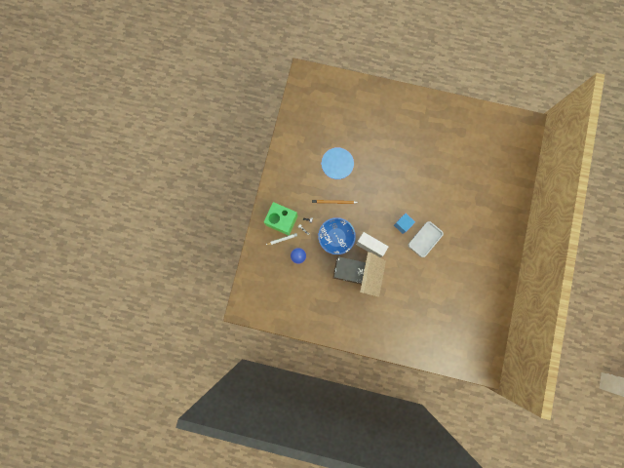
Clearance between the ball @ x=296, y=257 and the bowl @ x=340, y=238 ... 1.8 inches
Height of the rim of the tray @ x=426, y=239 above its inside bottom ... 0.5 inches
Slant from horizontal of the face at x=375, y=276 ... 64 degrees
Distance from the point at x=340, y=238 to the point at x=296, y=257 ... 5.4 inches
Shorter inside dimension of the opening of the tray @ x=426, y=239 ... 2.0 inches
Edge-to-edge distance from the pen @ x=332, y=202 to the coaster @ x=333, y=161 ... 2.4 inches
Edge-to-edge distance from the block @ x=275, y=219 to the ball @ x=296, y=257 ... 1.7 inches
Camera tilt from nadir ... 8 degrees
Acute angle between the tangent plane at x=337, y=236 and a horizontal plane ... 0 degrees
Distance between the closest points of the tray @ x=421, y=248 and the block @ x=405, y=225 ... 1.1 inches
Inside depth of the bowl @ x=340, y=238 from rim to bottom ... 1.1 inches
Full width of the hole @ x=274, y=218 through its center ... 1.2 inches
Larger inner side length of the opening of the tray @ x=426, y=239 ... 3.4 inches
